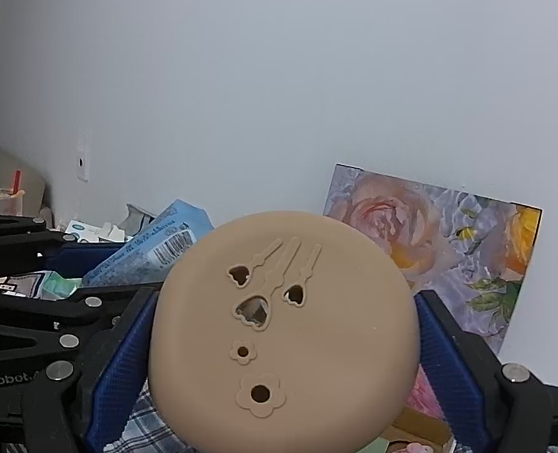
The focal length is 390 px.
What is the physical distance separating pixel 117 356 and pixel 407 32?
530 millimetres

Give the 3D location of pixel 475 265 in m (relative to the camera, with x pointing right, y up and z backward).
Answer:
(0.240, -0.052, -0.427)

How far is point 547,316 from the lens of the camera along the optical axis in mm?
411

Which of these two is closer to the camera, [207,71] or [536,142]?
[536,142]

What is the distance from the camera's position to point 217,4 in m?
0.658

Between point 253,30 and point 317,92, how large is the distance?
0.184 metres

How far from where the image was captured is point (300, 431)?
85mm

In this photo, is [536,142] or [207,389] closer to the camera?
[207,389]

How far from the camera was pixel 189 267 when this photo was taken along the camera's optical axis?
0.112 m

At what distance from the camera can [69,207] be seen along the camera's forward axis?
1.196m

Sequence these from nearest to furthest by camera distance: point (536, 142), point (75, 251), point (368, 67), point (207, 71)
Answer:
point (75, 251)
point (536, 142)
point (368, 67)
point (207, 71)

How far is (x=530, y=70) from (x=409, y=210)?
9.72 inches

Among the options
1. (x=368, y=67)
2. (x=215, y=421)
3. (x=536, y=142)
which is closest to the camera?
(x=215, y=421)

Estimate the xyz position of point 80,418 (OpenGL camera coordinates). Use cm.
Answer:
(-4.2, -4.2, -6.7)

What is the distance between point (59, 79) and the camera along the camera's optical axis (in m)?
1.150

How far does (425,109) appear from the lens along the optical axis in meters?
0.470

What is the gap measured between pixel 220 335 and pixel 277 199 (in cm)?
54.9

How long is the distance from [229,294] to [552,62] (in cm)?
48.1

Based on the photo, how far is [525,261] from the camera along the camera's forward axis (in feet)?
1.277

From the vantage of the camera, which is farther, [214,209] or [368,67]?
[214,209]

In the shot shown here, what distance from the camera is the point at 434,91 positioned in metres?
0.458

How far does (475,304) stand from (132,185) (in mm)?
806

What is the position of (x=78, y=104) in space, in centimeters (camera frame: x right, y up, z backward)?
(-64.1, 37.4, -106.0)
